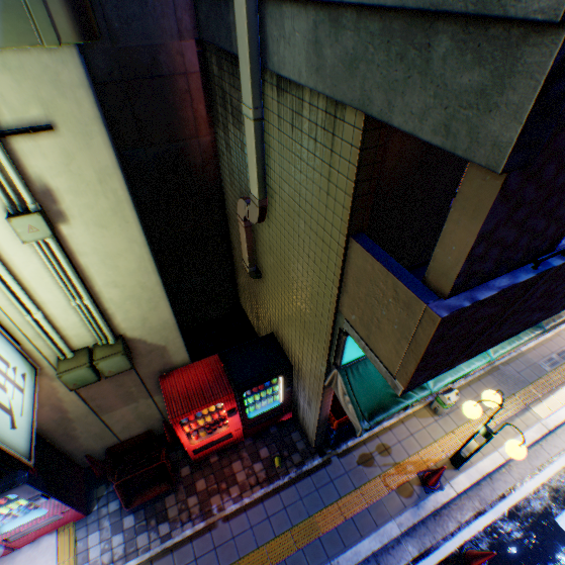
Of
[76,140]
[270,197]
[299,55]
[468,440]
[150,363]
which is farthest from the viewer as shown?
[468,440]

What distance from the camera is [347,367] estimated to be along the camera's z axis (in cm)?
460

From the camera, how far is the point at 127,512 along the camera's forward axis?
236 inches

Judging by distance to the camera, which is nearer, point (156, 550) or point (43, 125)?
point (43, 125)

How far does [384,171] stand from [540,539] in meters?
7.41

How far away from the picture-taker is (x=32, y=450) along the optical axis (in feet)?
11.3

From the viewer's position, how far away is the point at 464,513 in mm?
6083

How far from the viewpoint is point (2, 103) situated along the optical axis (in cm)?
281

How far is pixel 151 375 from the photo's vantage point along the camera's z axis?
575 cm

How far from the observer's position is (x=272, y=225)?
490 centimetres

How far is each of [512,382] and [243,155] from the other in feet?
26.9

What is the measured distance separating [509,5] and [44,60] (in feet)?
10.9

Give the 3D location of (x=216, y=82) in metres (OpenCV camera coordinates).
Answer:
(-1.04, -3.16, 5.20)

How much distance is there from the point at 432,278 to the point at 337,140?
140cm

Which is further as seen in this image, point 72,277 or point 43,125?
point 72,277

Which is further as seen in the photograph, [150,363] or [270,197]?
[150,363]

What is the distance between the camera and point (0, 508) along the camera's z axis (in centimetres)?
488

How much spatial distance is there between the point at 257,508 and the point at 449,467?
13.0 feet

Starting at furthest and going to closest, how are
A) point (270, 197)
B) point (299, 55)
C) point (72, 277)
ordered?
point (270, 197), point (72, 277), point (299, 55)

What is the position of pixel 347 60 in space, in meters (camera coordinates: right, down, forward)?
(0.46, -1.58, 2.34)

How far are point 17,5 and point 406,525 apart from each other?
840 centimetres

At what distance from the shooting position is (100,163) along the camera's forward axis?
3399mm

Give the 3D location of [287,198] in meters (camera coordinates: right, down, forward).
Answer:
(0.07, -1.05, 4.10)
